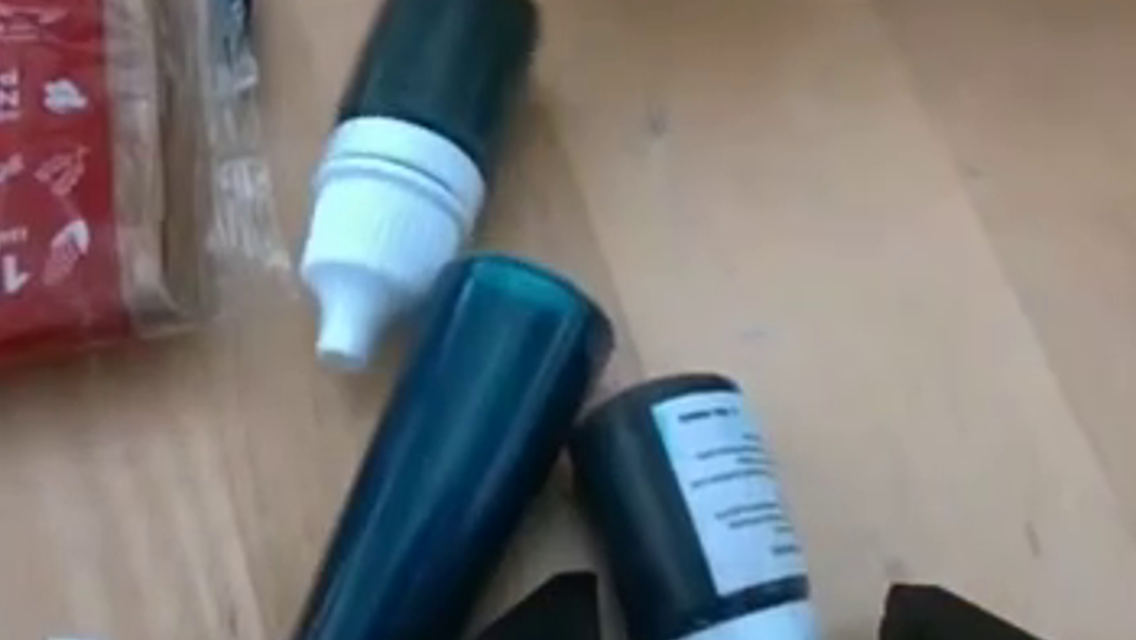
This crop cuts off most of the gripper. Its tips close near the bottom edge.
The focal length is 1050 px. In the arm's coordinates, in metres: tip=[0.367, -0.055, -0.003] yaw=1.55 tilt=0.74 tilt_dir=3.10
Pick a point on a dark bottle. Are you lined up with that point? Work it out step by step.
Dark bottle: at (705, 579)
Where the gripper would land if lowered vertically: (734, 616)
Gap right in the picture ~ -0.004 m
Gap up in the picture ~ 0.000 m
Picture right, in the arm's axes = (cos(yaw), sin(yaw)) = (cos(1.55), sin(1.55)) = (0.021, 1.000)
Picture up, in the arm's axes = (-sin(yaw), cos(yaw)) = (-1.000, 0.021)
Move = gap right * picture right + gap up * picture up = -0.004 * (0.021, 1.000) + 0.000 * (-1.000, 0.021) = (0.000, -0.004) m
Goal = tip + move = (0.367, -0.055) + (0.000, -0.004) = (0.367, -0.059) m
Distance to move = sqrt(0.000**2 + (-0.004)**2) = 0.004 m
Lined up (within 0.02 m)? 0.004 < 0.02, so yes
